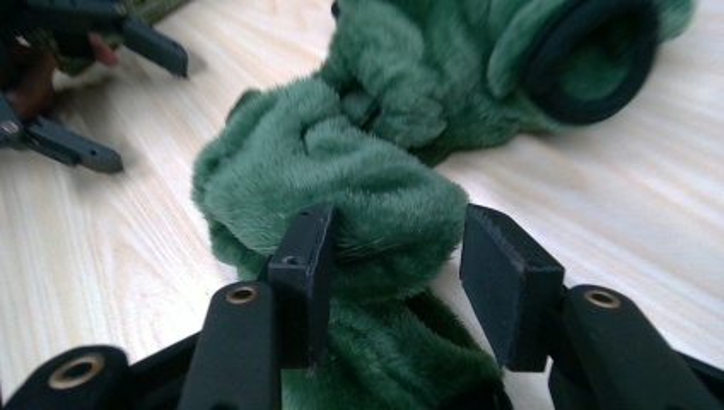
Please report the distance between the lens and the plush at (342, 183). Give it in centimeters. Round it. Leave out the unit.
11

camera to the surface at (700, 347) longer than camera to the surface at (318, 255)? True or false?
True.

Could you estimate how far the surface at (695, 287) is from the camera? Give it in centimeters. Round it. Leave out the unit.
12

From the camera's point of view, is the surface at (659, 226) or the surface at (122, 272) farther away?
surface at (122, 272)

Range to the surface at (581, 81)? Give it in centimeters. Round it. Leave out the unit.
13

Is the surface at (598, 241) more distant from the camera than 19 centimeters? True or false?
False.

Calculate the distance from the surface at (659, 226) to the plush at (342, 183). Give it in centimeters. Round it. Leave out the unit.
12

